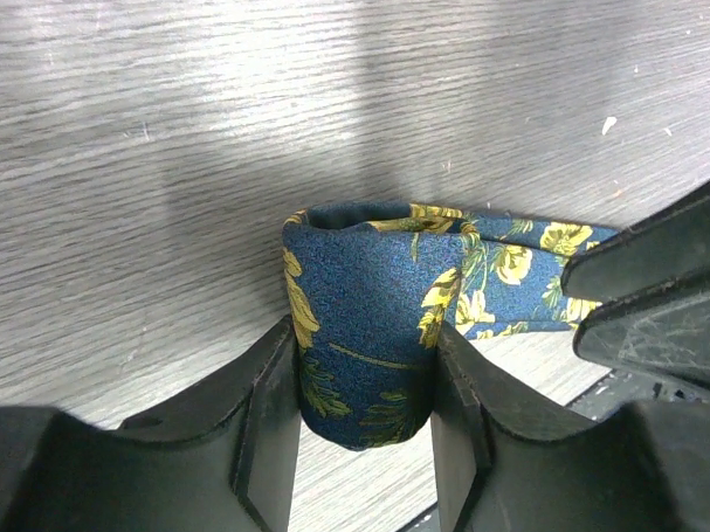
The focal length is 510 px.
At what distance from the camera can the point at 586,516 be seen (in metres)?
0.043

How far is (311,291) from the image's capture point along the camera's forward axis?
0.373ft

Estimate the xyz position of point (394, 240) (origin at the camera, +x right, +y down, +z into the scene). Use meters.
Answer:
(0.009, -0.006, 0.109)

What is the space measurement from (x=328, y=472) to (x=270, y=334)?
0.111 meters

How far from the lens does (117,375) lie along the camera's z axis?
0.140 metres

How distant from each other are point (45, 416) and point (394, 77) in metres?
0.142

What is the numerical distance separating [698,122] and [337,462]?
0.279 m

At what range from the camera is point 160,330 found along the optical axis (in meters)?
0.142

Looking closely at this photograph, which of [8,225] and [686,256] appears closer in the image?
[8,225]

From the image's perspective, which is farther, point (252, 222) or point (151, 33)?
point (252, 222)

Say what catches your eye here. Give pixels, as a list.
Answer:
- navy flowered tie [366,276]

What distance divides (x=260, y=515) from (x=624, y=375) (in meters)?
0.373

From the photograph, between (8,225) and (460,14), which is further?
(460,14)

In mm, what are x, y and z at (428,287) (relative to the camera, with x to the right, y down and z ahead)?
(17, 5, 114)

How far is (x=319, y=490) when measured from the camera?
0.214 metres

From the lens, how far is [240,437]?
74 mm

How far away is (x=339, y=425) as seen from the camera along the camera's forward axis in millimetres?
117

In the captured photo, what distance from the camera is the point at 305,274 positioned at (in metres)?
0.114
